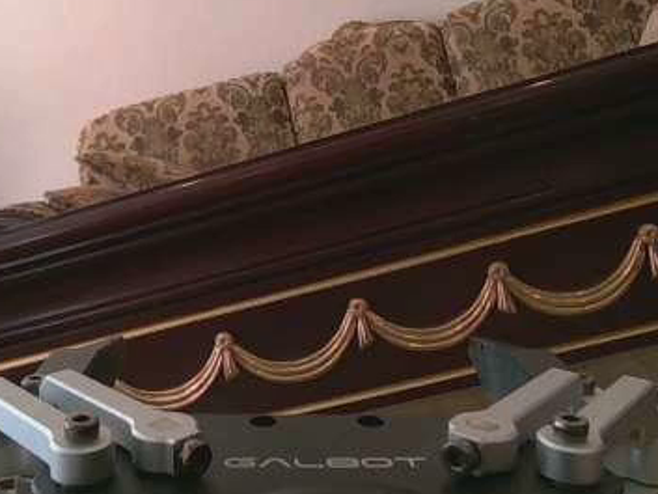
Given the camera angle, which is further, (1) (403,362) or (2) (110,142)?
(2) (110,142)

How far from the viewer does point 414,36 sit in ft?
7.624

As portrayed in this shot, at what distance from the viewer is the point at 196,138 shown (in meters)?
2.345

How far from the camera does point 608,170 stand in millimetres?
541

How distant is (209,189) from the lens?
1.778 feet

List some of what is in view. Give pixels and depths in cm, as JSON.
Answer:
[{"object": "sofa", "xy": [384, 77], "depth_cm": 230.2}]

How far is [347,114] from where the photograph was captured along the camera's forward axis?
2283mm

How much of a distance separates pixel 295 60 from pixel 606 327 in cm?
200.0

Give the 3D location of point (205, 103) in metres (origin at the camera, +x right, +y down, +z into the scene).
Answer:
(-0.407, -0.476, 2.366)

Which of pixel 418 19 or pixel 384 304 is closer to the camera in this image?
pixel 384 304

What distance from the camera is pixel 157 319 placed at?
58.4 centimetres

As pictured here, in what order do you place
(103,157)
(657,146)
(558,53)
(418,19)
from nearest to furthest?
(657,146) < (103,157) < (558,53) < (418,19)

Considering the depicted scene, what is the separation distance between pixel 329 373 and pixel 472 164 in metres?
0.194

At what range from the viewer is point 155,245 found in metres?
0.566

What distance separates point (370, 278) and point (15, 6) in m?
2.630

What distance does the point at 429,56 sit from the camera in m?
2.308

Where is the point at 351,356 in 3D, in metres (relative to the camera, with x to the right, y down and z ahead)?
(0.016, 0.084, 0.577)

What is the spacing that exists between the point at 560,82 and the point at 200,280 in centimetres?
30.3
